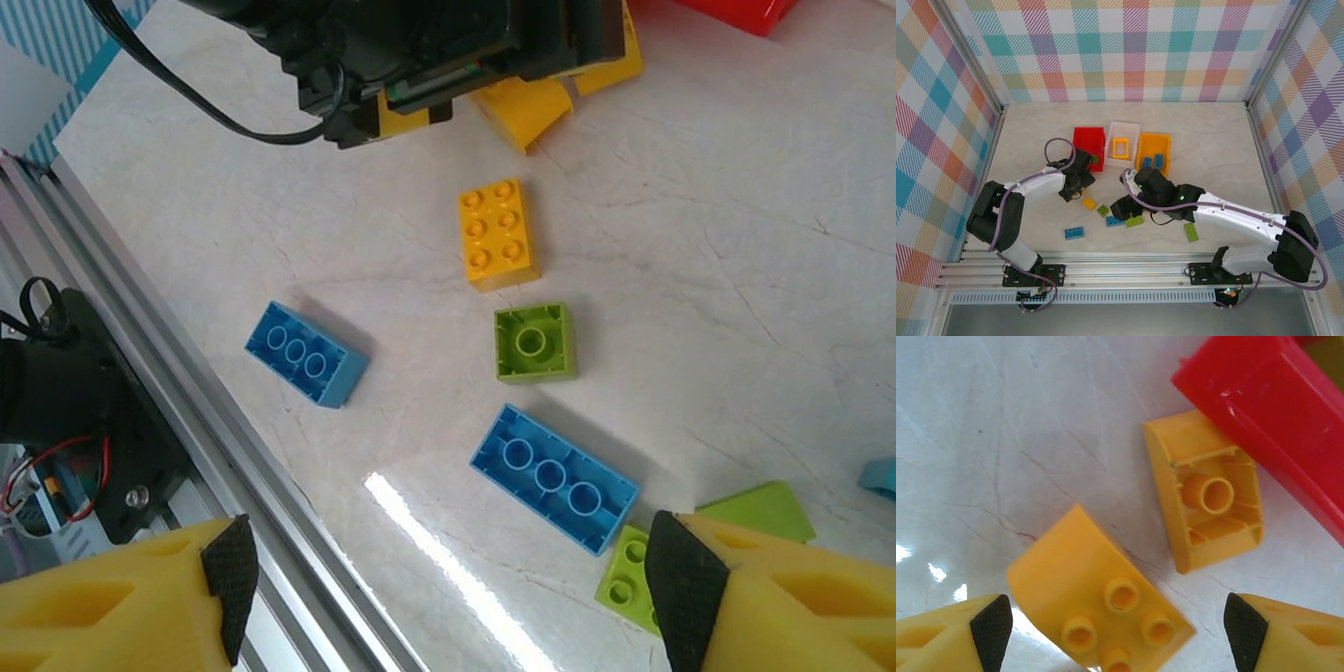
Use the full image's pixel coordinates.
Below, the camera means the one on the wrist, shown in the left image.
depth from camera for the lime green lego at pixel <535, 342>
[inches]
The lime green lego at pixel <535, 342> has a depth from the camera of 9.7 inches.

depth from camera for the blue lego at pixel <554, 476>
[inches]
The blue lego at pixel <554, 476> has a depth from the camera of 8.9 inches.

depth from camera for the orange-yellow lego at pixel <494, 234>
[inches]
The orange-yellow lego at pixel <494, 234> has a depth from the camera of 10.4 inches.

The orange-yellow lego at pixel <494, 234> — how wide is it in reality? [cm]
To fit around the orange-yellow lego at pixel <494, 234>, the fingers should spread 3.3 centimeters.

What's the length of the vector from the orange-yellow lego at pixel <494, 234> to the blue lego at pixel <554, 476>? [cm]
The orange-yellow lego at pixel <494, 234> and the blue lego at pixel <554, 476> are 11.5 centimeters apart.

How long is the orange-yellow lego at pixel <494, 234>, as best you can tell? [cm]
The object referred to as the orange-yellow lego at pixel <494, 234> is roughly 5.1 centimeters long.

